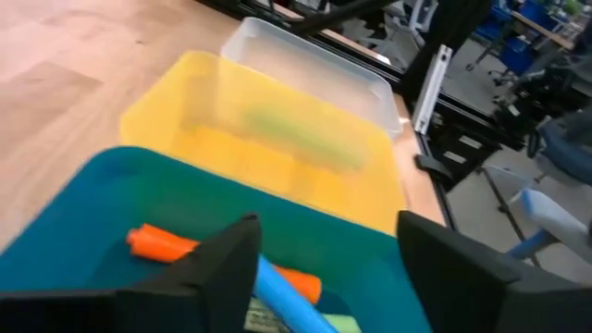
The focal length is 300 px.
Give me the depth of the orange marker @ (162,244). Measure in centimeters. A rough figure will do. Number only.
17

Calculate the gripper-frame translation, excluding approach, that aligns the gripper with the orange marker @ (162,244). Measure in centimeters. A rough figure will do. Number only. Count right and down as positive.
(-9, 5)

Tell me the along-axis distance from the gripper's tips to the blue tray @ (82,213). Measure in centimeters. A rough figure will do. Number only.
4

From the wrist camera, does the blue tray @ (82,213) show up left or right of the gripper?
left

